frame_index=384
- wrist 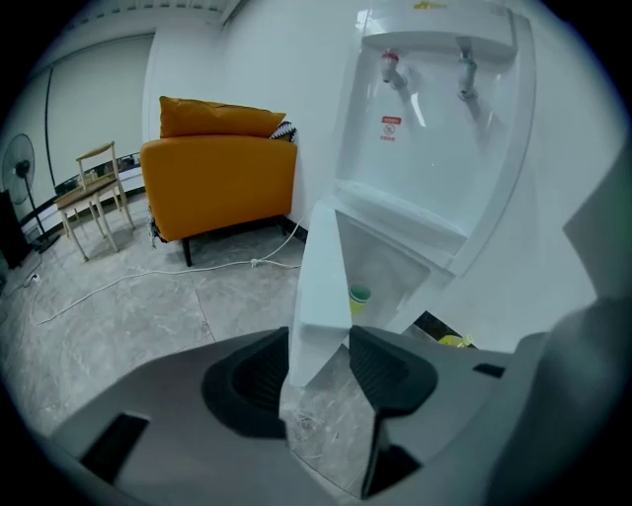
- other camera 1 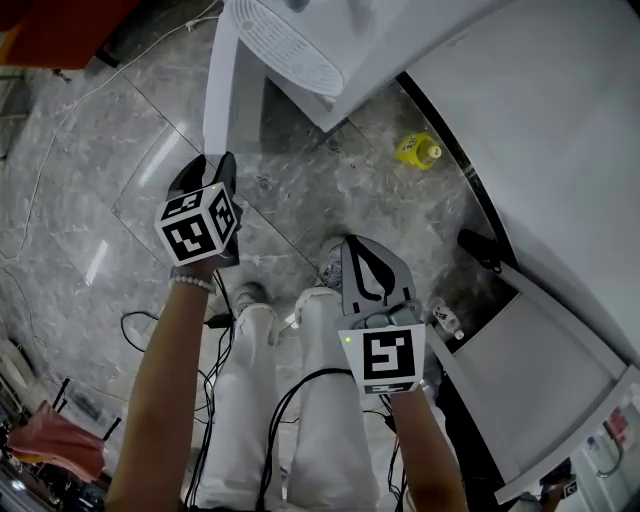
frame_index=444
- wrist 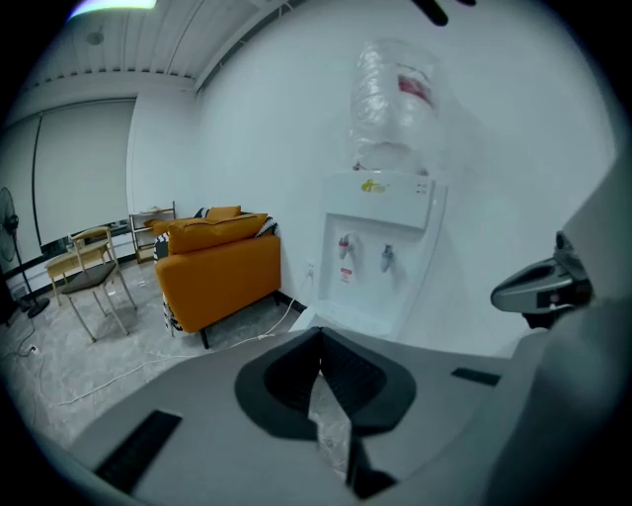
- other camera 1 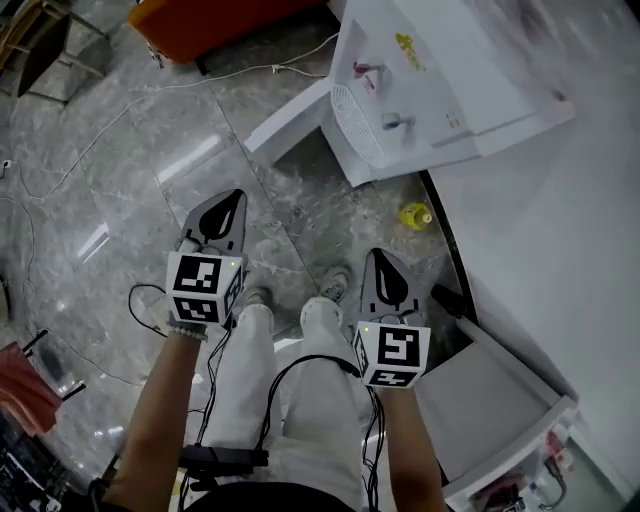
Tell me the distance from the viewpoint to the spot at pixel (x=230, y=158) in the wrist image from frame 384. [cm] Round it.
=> 48
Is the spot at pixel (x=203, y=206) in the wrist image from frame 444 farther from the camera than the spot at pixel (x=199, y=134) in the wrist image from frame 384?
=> Yes
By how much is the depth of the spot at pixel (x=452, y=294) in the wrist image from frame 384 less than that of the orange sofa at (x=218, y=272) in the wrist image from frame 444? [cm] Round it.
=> 23
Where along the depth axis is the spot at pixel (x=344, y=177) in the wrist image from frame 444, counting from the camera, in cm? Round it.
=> 33
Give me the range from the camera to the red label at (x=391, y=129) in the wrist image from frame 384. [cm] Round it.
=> 19
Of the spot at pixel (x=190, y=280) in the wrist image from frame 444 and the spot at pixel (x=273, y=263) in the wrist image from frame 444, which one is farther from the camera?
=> spot at pixel (x=273, y=263) in the wrist image from frame 444
